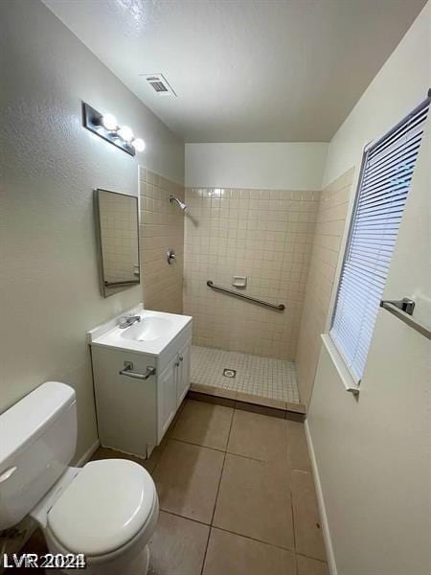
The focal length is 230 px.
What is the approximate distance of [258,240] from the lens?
2.53 meters

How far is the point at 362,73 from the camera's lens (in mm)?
1226

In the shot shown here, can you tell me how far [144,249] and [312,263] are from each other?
166 centimetres

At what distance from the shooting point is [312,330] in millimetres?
2012

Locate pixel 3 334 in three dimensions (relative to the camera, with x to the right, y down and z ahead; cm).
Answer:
(-85, 19, 91)

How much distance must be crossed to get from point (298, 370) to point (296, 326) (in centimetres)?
48

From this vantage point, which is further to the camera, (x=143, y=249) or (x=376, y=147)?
(x=143, y=249)

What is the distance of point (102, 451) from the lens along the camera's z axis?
5.09 feet

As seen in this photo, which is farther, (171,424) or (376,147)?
(171,424)

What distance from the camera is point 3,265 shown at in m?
0.89

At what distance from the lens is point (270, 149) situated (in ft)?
7.58

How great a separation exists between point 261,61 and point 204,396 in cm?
236

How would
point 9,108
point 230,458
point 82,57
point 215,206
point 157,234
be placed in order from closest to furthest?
1. point 9,108
2. point 82,57
3. point 230,458
4. point 157,234
5. point 215,206

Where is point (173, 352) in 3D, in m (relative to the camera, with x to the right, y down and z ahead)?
(-0.28, 0.43, 1.52)

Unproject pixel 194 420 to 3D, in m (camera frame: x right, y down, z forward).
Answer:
(-0.17, 1.09, 1.89)

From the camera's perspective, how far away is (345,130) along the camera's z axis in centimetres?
172

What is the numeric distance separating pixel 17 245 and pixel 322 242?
2106mm

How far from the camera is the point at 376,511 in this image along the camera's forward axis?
77cm

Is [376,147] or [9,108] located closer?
[9,108]

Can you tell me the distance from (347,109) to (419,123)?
98 centimetres

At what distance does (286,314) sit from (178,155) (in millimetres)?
2082

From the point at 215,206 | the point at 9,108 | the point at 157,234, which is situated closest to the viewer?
the point at 9,108

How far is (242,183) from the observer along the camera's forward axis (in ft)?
8.00
